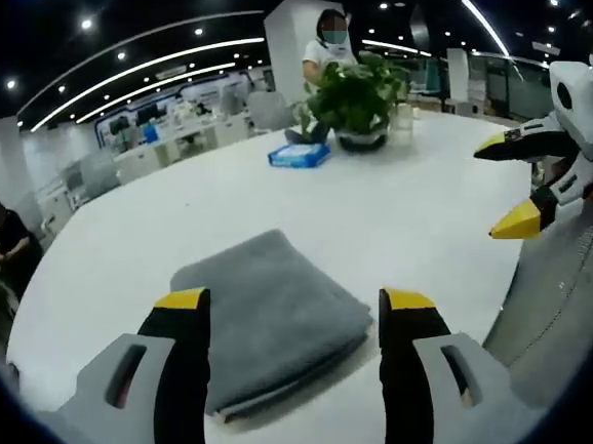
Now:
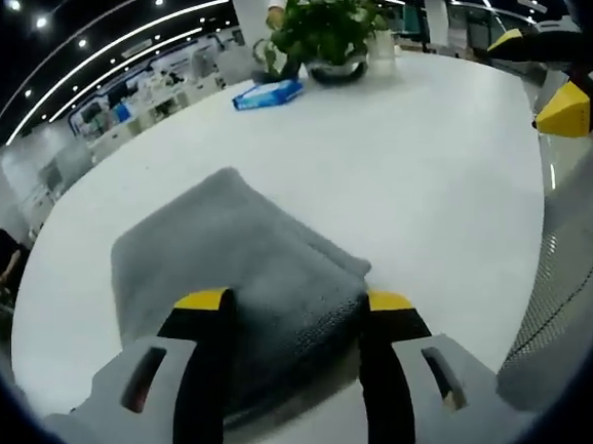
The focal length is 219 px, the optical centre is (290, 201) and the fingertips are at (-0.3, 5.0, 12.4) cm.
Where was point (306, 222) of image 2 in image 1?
[332, 276]
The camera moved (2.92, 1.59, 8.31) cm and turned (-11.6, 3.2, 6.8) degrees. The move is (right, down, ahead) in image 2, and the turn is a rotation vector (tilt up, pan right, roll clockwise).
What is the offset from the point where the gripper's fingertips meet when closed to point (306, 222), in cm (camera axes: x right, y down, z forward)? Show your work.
Same point in image 1: (332, 276)
Lens distortion: too large to triangulate
Depth by eye ≈ 22.0 cm
Right of the camera = (x - centre x) · depth / focal length = (306 - 290) · 22.0 / 219 = 1.6 cm
Down from the camera = (y - centre y) · depth / focal length = (222 - 201) · 22.0 / 219 = 2.1 cm
Offset = (right, down, depth) - fingertips = (1.6, 2.1, 22.0) - (-0.3, 5.0, 12.4) = (1.9, -2.9, 9.6) cm
Would closing now pinch that exact spot? no
